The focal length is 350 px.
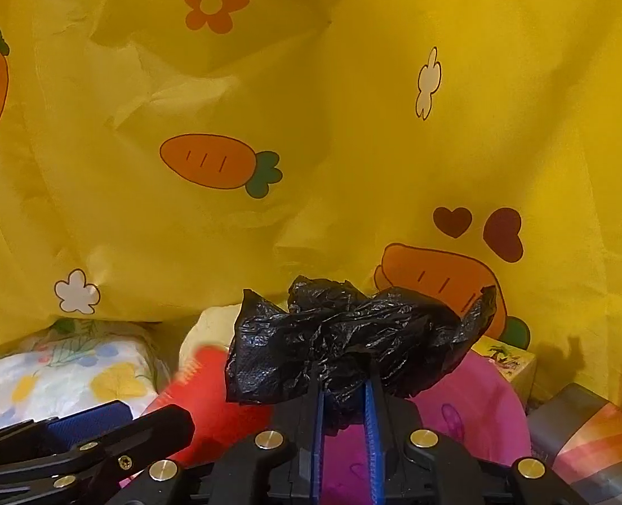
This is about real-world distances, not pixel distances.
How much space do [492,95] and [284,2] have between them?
1.010 feet

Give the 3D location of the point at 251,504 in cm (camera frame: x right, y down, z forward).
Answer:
(-1.3, 4.8, 5.4)

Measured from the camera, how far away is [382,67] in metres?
0.343

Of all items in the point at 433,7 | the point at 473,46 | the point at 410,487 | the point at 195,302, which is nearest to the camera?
the point at 410,487

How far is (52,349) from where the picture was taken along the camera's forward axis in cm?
40.4

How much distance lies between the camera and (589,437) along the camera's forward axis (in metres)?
0.162

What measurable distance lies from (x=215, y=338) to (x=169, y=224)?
18.3 centimetres

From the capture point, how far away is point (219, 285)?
487 millimetres

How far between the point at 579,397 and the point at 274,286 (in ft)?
1.410

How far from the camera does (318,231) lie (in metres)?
0.497

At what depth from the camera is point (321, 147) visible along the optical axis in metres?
0.464

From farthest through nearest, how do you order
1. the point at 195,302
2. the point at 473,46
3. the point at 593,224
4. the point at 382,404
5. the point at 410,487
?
the point at 195,302
the point at 473,46
the point at 593,224
the point at 382,404
the point at 410,487

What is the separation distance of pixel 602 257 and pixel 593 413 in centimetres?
12.5

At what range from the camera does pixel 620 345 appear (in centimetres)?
18.3

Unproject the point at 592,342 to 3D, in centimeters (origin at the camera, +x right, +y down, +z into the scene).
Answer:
(22.9, 6.8, 20.9)

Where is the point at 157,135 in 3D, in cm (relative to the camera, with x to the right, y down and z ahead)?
(-21.2, -16.4, 42.9)

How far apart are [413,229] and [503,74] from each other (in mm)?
177

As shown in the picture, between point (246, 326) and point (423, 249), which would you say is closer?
point (246, 326)

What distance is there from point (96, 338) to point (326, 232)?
376 mm

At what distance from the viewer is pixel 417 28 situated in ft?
0.911

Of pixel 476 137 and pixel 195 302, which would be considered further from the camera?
pixel 195 302

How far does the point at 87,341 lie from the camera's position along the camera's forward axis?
1.379 feet

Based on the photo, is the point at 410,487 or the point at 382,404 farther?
the point at 382,404
